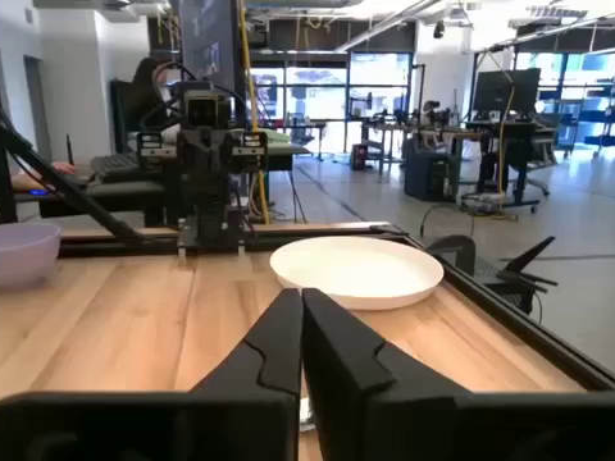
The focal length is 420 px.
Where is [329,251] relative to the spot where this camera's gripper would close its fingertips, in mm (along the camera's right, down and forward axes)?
(38, 18, 625)

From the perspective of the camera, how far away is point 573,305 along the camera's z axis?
8.790 ft

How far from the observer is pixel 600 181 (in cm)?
611.2

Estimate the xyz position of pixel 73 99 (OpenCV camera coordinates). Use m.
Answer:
(-3.156, -1.775, 5.287)

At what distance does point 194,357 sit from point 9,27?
20.314 ft

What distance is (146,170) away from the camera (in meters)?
1.065

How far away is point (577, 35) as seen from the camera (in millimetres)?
5862

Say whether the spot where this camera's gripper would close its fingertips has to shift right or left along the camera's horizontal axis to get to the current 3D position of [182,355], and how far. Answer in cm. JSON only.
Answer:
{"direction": "left", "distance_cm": 13.5}

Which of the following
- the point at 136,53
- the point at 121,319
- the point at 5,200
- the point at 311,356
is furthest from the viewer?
the point at 136,53

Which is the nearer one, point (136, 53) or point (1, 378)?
point (1, 378)

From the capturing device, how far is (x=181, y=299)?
0.564 metres

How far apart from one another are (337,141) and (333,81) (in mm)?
847

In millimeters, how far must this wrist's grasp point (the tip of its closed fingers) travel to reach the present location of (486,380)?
378

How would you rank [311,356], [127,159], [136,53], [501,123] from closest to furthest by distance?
[311,356] → [127,159] → [501,123] → [136,53]

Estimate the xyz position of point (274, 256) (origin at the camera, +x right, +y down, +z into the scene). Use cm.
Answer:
(-5.4, 4.2, 66.4)

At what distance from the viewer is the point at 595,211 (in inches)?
193.50

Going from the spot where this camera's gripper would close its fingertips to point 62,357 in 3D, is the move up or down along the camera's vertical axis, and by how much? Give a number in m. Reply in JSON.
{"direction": "down", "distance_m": 0.118}

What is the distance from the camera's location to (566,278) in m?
3.106

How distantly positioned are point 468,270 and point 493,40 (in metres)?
6.097

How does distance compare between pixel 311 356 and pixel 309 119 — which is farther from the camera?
pixel 309 119

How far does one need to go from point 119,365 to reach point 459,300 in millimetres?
445

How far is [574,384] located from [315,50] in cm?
605.1

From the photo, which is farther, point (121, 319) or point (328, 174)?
point (328, 174)

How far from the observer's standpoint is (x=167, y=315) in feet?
1.700

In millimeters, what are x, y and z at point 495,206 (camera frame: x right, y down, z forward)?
(2095, -265, 4884)

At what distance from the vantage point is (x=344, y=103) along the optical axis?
6066 millimetres

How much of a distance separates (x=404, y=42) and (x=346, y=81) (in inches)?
36.97
